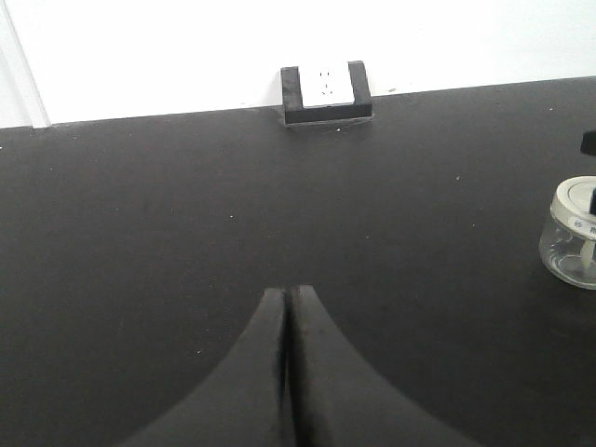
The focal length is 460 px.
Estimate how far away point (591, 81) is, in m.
0.826
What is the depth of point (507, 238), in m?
0.483
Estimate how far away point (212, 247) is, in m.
0.502
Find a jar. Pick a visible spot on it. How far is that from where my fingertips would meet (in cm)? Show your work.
Where the fingertips would meet: at (288, 317), depth ≈ 12.0 cm
Jar: at (568, 239), depth ≈ 40.3 cm
Ahead = object depth - fingertip depth = 40.3 - 12.0 = 28.3 cm
Right of the fingertips ≈ 24.4 cm
Down from the fingertips ≈ 0.2 cm
Straight-line distance = √(ahead² + right² + down²) = √(28.3² + 24.4² + 0.2²) = 37.4 cm
